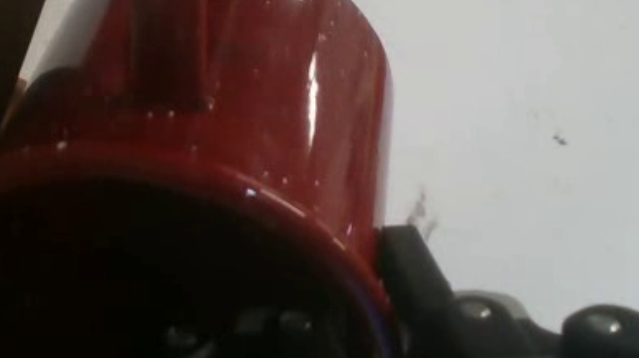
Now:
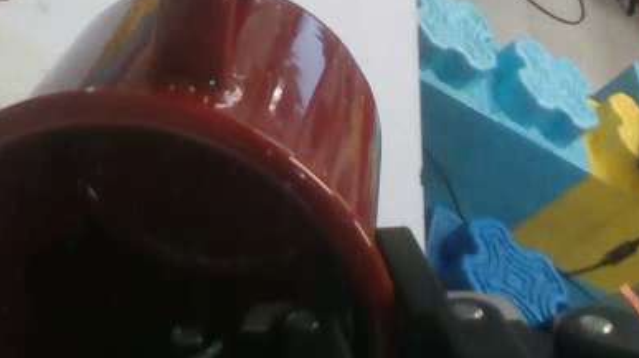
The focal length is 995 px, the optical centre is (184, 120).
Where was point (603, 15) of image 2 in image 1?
out of view
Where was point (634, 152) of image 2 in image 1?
out of view
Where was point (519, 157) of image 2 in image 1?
out of view
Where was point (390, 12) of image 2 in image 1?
out of view
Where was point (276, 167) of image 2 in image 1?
moved
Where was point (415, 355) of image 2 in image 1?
on the gripper
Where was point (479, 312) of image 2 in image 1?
on the gripper
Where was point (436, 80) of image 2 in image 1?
out of view
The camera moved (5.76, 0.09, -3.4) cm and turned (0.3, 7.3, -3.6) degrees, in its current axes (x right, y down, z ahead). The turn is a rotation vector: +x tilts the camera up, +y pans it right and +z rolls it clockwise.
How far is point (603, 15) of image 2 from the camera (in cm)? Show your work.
In image 1: out of view, so can't triangulate
Depth: about 243.0 cm
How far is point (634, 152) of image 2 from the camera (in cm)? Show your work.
In image 1: out of view, so can't triangulate
Depth: about 122.3 cm
